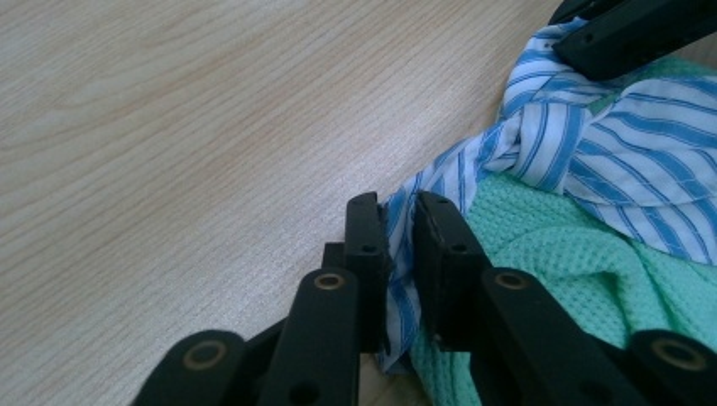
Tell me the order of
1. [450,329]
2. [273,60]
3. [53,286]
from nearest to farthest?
[450,329]
[53,286]
[273,60]

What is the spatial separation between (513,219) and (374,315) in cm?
4.4

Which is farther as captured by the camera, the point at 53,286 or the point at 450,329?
the point at 53,286

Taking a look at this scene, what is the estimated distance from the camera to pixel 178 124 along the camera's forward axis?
11.7 cm

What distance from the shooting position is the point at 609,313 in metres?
0.086

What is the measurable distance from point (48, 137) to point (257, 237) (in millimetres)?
73

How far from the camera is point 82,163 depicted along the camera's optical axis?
0.111 meters

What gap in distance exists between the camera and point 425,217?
8.3 cm

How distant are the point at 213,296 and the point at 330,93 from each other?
7.5cm

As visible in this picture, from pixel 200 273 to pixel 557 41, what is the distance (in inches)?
5.40

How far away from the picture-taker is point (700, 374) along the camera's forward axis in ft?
0.166

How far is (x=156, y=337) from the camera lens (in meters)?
0.100

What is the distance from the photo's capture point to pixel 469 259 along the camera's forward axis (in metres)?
0.070

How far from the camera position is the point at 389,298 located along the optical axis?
0.087 meters

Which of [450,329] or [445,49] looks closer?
[450,329]

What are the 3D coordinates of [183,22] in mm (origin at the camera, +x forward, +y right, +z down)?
(128, -62, -63)

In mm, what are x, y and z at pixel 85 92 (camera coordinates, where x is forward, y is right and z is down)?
(118, -88, -36)

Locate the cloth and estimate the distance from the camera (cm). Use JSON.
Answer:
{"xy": [398, 254], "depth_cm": 9.2}
